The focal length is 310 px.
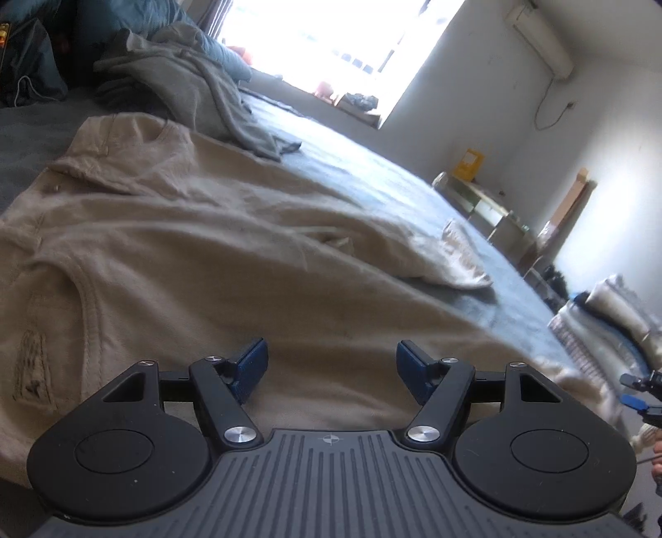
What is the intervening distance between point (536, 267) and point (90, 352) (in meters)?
2.191

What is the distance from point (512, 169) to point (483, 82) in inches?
30.46

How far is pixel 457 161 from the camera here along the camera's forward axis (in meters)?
2.235

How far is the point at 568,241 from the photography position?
1664 millimetres

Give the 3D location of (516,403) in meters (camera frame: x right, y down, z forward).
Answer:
(0.046, 0.033, 0.063)

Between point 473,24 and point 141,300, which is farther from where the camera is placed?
point 473,24

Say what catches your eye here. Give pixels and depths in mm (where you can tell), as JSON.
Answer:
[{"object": "grey garment", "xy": [182, 78], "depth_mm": 385}, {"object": "bed", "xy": [413, 181]}]

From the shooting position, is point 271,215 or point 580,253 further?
point 580,253

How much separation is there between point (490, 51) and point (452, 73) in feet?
1.446

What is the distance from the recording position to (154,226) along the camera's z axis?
16.5cm

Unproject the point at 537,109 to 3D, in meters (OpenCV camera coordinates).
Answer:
(1.812, -1.453, 2.021)

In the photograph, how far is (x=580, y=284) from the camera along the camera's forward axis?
4.977 feet

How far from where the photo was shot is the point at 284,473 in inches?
1.92

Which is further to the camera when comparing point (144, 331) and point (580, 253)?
point (580, 253)

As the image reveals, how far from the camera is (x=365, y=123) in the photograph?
81.95 inches

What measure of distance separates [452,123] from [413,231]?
1988mm

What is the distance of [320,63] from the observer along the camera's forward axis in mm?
2140

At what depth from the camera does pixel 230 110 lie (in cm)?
48.1
